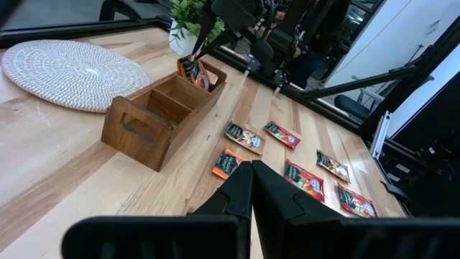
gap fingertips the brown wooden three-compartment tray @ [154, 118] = 16.4 centimetres
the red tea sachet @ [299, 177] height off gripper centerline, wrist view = down: 15.0 centimetres
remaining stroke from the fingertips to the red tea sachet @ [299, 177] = 24.7 centimetres
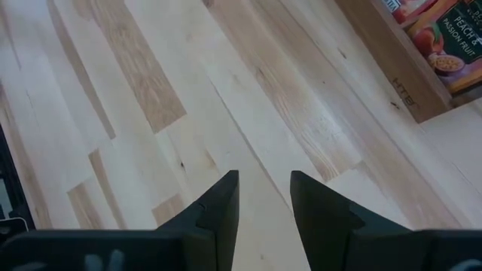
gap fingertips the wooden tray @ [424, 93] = 19.5 centimetres
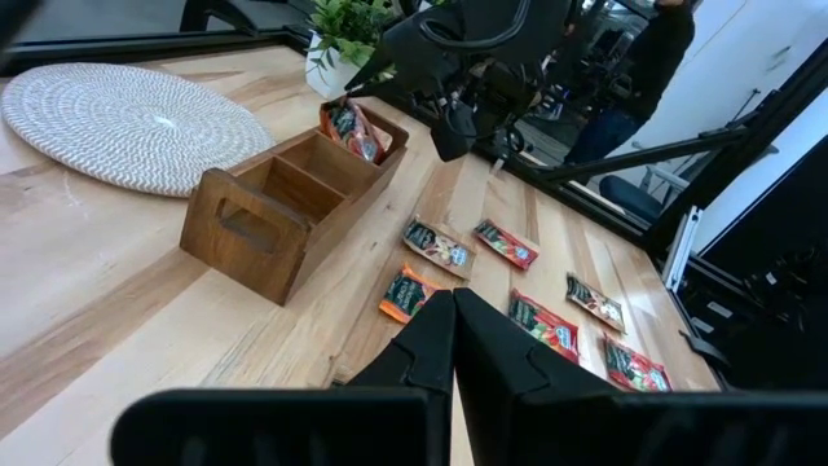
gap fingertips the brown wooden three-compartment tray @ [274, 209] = 16.5 centimetres
